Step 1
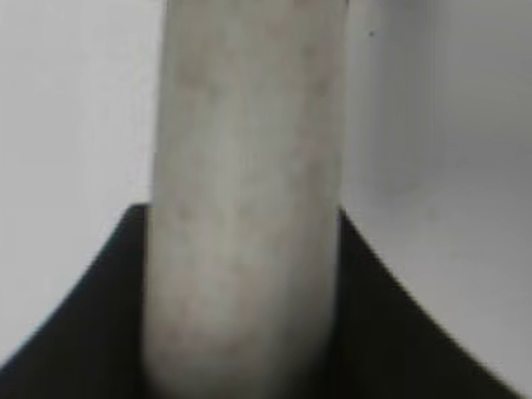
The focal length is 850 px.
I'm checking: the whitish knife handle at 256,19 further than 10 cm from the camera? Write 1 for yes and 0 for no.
0
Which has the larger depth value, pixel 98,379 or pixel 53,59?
pixel 53,59
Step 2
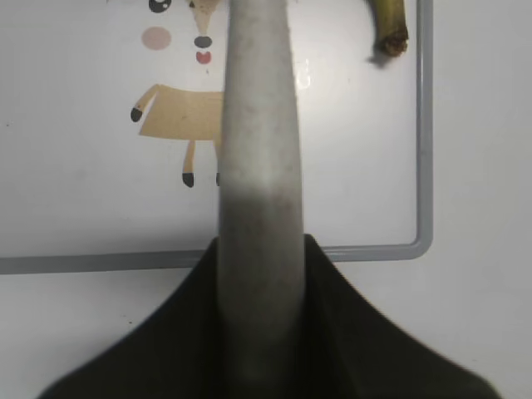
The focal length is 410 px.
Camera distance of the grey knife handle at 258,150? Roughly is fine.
around 8 cm
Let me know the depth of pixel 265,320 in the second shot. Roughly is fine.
around 8 cm
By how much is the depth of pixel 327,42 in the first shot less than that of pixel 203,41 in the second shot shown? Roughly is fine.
12 cm
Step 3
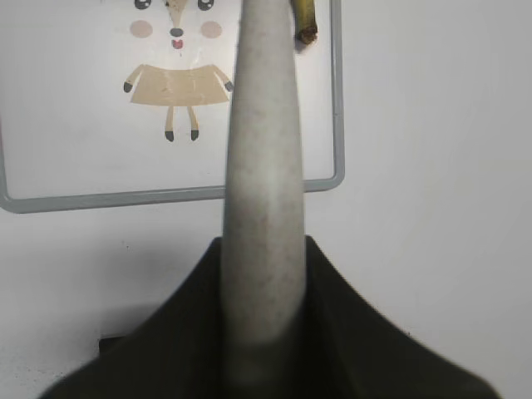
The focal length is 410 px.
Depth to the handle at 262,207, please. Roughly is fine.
around 8 cm
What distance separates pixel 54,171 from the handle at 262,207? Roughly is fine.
around 22 cm
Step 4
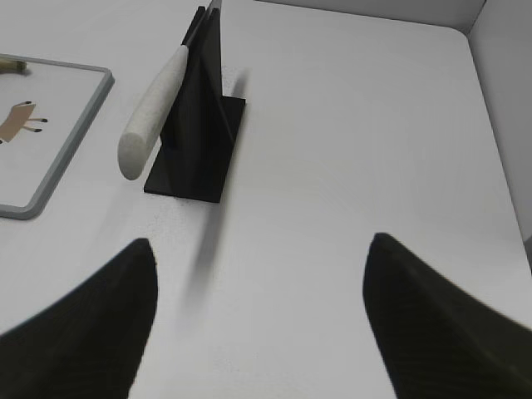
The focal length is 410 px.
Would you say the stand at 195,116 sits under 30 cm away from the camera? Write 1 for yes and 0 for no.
0
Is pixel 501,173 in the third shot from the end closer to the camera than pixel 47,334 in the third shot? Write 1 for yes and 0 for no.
1
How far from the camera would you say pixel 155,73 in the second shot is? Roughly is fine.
around 19 cm
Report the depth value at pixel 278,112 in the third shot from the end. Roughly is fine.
around 8 cm
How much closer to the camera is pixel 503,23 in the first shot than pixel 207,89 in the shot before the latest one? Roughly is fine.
5 cm
